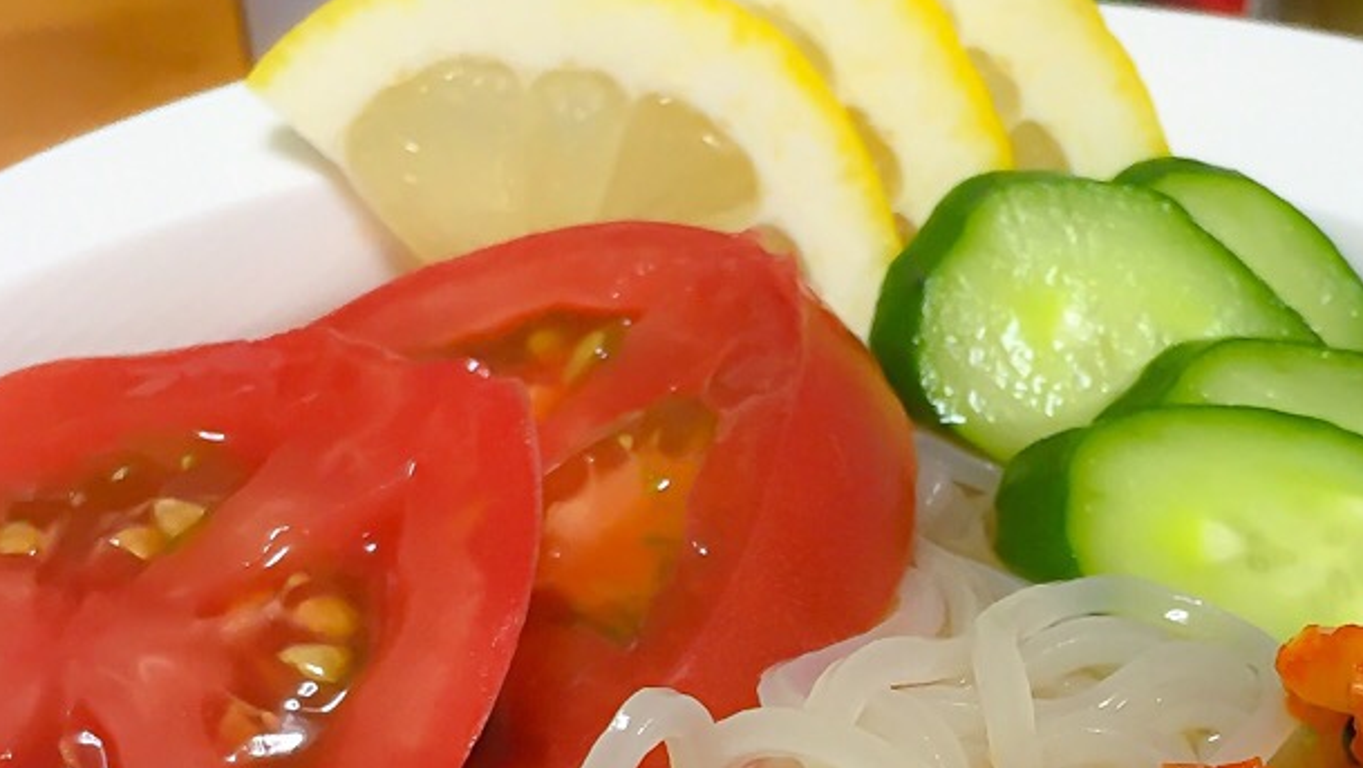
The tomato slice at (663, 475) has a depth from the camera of 23 cm.
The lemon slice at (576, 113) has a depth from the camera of 25 cm.
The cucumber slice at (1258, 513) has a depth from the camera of 23 cm.
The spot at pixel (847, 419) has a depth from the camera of 23 cm.
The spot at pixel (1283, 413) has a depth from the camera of 23 cm.
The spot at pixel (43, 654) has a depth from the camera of 21 cm.
